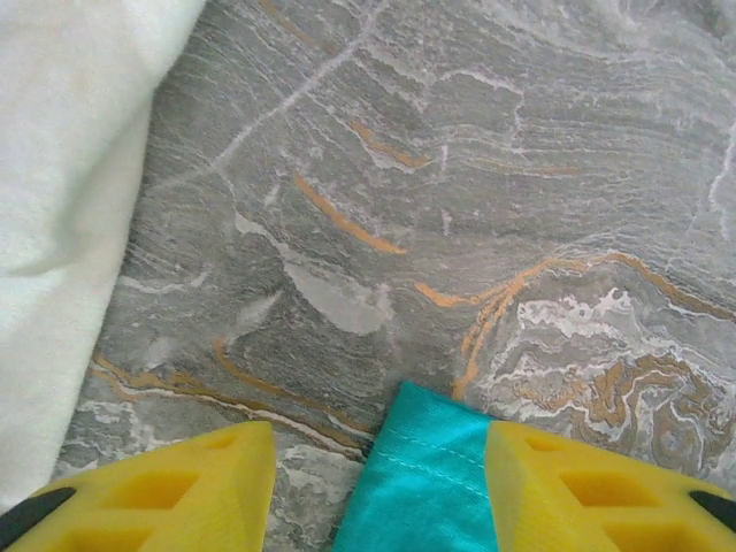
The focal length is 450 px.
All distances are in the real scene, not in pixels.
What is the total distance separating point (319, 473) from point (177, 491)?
42mm

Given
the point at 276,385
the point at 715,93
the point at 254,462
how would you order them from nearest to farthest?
the point at 254,462
the point at 276,385
the point at 715,93

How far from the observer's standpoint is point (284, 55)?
4.13 inches

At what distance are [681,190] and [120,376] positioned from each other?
0.152 metres

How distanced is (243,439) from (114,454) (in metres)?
0.041

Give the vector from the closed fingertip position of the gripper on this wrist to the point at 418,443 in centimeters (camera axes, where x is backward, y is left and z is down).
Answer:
(-1.6, -0.9, 0.5)

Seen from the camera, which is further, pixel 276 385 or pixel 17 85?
pixel 276 385

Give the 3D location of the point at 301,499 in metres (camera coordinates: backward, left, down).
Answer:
(-0.107, 0.017, 0.053)

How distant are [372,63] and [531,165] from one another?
48 mm

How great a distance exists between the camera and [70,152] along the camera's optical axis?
0.277 feet

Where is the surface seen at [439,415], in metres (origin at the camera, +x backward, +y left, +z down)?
(-0.111, -0.016, 0.034)

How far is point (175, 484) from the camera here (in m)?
0.072

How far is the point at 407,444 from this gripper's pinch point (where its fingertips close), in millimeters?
18

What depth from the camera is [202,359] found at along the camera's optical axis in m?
0.103

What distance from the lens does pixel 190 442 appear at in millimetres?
80

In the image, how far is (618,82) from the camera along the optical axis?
0.121 m

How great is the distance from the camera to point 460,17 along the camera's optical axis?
112mm

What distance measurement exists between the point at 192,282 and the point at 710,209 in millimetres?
140

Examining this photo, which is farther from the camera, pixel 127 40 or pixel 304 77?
pixel 304 77

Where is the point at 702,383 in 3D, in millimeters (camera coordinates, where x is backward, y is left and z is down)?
(-127, -94, 30)

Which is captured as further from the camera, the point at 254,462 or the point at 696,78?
the point at 696,78

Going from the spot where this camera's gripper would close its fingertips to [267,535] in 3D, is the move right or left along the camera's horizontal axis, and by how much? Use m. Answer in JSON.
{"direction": "left", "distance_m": 0.026}

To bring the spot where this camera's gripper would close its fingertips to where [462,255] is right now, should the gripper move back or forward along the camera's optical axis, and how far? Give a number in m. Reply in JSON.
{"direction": "forward", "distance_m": 0.021}

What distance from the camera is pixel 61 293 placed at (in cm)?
9.0

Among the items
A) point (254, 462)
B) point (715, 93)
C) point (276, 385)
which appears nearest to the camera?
point (254, 462)

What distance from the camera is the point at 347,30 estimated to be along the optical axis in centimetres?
10.7
